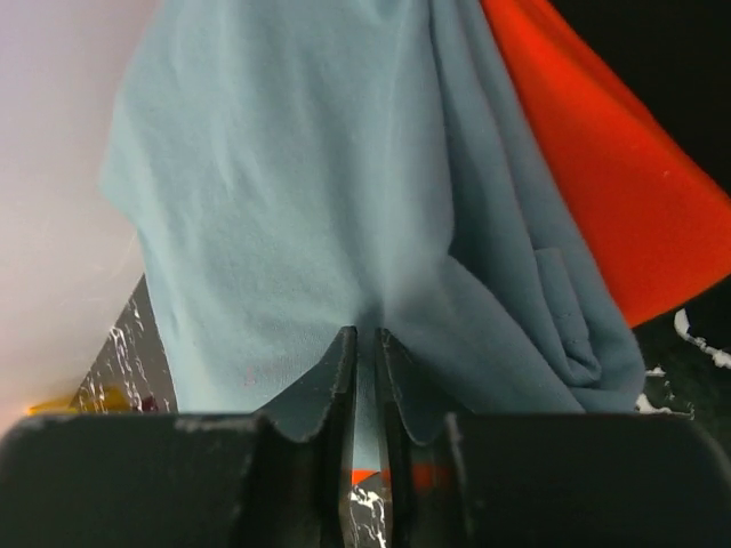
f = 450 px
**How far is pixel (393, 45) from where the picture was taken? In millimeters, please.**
144 millimeters, roughly.

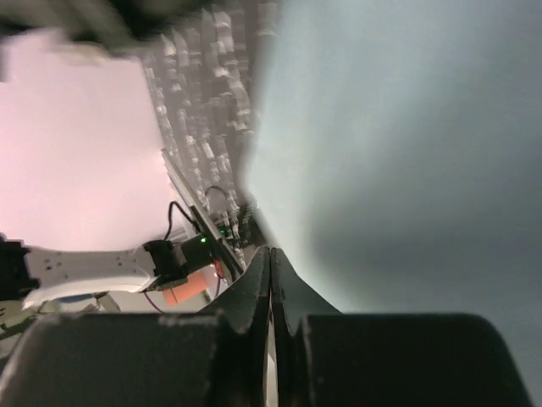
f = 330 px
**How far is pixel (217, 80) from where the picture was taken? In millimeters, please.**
319 millimeters, roughly.

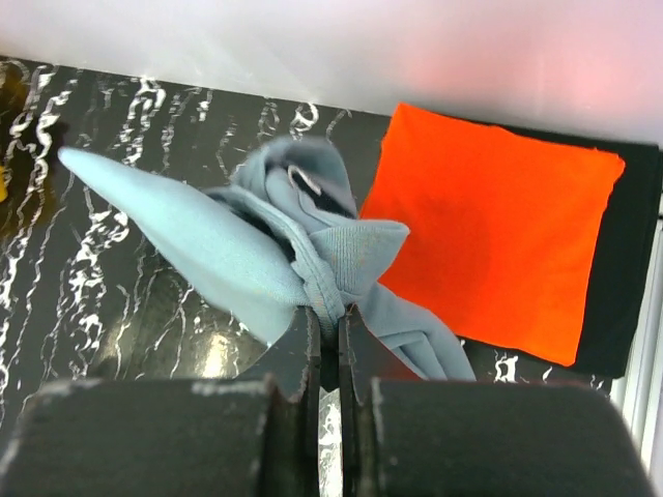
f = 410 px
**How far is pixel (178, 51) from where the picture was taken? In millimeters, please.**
441 millimeters, roughly.

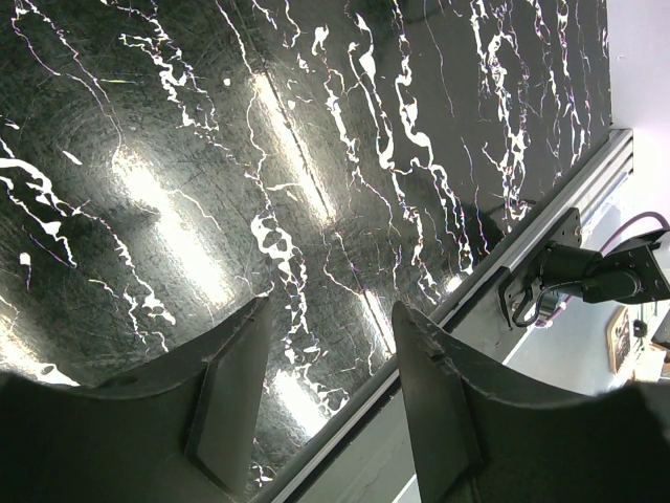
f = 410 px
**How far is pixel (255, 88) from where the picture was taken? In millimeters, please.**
273 millimeters, roughly.

